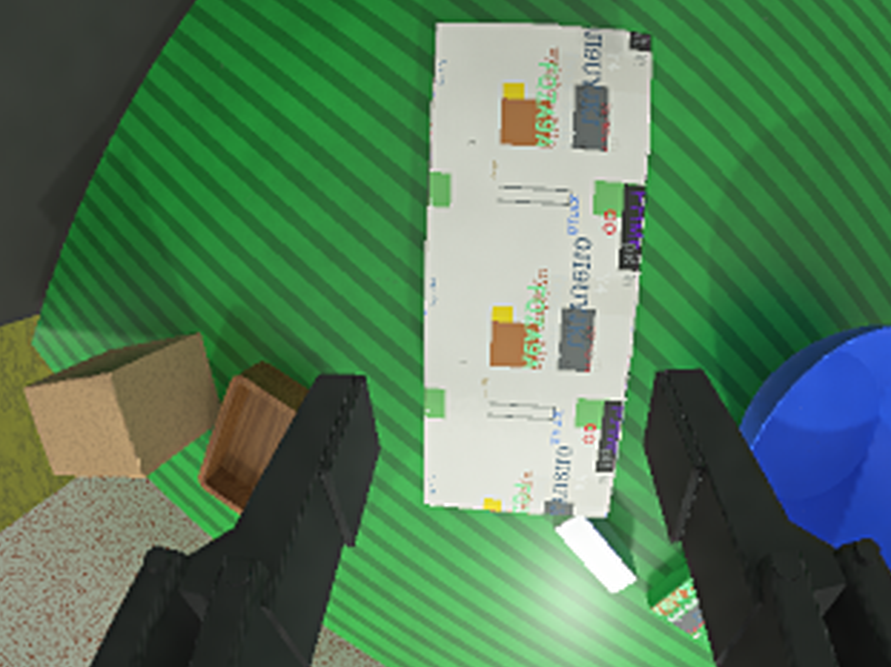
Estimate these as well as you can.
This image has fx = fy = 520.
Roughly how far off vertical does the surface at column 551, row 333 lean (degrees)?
90
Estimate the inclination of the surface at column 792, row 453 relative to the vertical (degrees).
90
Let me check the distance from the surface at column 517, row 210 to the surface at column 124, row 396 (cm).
18.8
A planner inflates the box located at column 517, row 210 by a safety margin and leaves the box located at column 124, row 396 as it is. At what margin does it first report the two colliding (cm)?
13.1
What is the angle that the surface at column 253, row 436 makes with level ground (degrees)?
1
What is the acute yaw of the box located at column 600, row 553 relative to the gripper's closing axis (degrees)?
54
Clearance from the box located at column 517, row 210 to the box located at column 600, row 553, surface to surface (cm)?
1.9
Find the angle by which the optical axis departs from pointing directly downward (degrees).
17
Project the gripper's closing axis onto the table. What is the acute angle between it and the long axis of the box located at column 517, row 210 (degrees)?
86
